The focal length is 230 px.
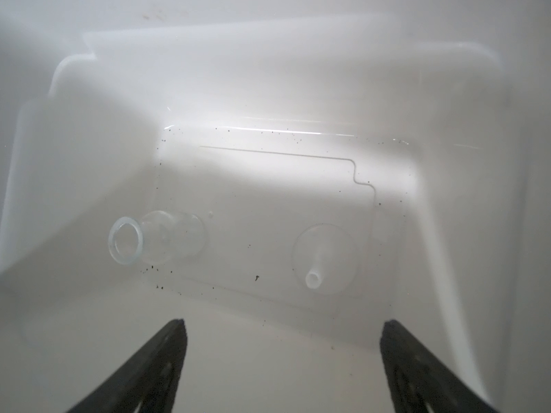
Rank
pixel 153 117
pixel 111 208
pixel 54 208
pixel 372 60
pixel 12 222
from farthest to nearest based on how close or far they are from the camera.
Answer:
pixel 153 117
pixel 111 208
pixel 54 208
pixel 12 222
pixel 372 60

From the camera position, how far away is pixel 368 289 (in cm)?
20.7

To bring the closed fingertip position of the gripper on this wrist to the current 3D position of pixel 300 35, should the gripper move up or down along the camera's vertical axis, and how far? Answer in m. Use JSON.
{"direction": "up", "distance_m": 0.129}

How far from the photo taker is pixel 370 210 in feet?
0.68

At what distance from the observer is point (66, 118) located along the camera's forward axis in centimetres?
19.2

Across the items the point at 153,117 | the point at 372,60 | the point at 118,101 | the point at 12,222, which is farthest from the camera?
the point at 153,117

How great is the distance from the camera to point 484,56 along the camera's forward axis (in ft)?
0.32

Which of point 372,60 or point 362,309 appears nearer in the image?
point 372,60

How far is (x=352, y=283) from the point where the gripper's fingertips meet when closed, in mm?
136

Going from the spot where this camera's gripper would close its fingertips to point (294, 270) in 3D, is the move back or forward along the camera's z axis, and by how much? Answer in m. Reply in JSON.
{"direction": "forward", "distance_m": 0.133}

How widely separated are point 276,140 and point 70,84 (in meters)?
0.17

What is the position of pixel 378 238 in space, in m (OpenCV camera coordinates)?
(0.093, 0.027, 0.205)

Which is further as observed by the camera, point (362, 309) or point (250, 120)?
point (250, 120)

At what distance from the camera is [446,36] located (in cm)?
9.8

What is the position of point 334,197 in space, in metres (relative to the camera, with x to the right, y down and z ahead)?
(0.056, -0.009, 0.218)

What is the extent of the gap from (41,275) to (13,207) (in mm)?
54

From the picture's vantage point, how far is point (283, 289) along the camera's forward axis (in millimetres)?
231

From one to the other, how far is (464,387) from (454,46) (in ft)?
0.41

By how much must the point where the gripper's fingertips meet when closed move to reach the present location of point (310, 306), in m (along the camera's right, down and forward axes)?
(0.031, 0.041, 0.127)

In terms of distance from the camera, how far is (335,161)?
0.714ft

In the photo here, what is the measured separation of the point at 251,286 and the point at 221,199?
0.300ft

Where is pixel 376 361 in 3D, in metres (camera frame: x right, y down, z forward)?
(0.090, 0.128, 0.204)

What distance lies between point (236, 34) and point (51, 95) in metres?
0.16

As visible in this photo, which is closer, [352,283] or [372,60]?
[372,60]

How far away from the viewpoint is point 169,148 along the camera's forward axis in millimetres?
276

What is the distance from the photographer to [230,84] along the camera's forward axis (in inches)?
6.76

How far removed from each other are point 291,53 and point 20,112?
0.640 ft
